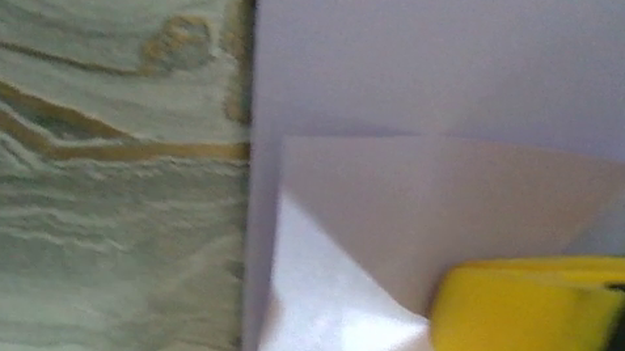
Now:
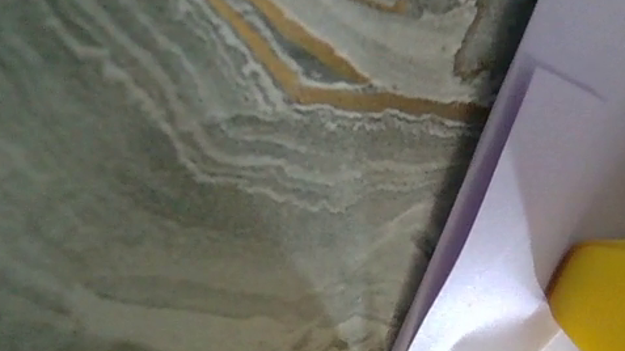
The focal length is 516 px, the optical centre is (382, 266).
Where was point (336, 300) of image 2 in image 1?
[150, 328]
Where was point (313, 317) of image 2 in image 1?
[128, 344]
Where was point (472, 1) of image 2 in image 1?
[228, 54]
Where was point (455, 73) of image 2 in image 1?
[229, 118]
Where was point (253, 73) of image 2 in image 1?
[1, 141]
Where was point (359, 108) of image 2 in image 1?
[125, 158]
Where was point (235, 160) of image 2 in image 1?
[2, 212]
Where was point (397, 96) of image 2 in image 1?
[166, 144]
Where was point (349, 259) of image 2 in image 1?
[154, 291]
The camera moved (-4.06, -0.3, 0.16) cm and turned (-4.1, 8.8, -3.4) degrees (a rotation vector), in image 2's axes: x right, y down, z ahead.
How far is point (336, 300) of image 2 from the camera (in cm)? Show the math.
In image 1: (150, 328)
Lens distortion: small
With the camera's turn undone = (150, 328) rotated by (4.1, -8.8, 3.4) degrees = (46, 277)
Parallax in x = 46 - 336 = -290 px
Pixels from centre = 46 - 382 = -336 px
Depth = (focal length * move right - pixels from centre * move ahead) / parallax = (516 * (-4.06) - (-336) * 0.16) / (-290) = (-2094.96 - (-53.76)) / (-290) = -2041.2 / (-290) = 7.0 cm
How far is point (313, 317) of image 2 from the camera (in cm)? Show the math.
In image 1: (128, 344)
Lens distortion: small
With the camera's turn undone = (128, 344) rotated by (4.1, -8.8, 3.4) degrees = (19, 293)
Parallax in x = 19 - 313 = -294 px
Pixels from centre = 19 - 382 = -363 px
Depth = (focal length * move right - pixels from centre * move ahead) / parallax = (516 * (-4.06) - (-363) * 0.16) / (-294) = (-2094.96 - (-58.08)) / (-294) = -2036.88 / (-294) = 6.9 cm
